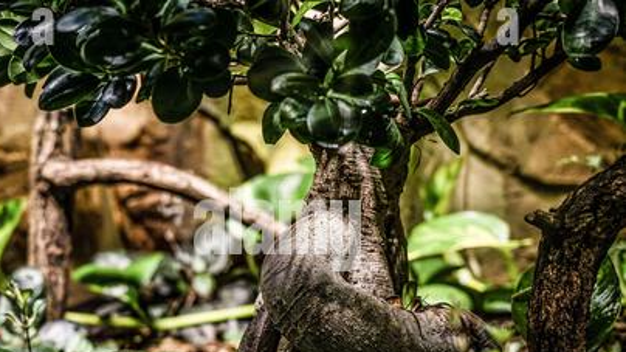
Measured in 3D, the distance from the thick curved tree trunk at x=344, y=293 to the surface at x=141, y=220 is 71 centimetres.
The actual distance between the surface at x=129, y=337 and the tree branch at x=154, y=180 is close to 20 centimetres.
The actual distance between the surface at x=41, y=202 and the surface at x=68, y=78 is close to 50 centimetres.
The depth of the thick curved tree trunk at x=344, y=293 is 72 centimetres.
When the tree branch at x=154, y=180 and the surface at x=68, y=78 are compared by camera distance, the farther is the tree branch at x=154, y=180.
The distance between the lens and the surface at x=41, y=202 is 115 centimetres.
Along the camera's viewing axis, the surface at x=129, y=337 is 122 centimetres out.
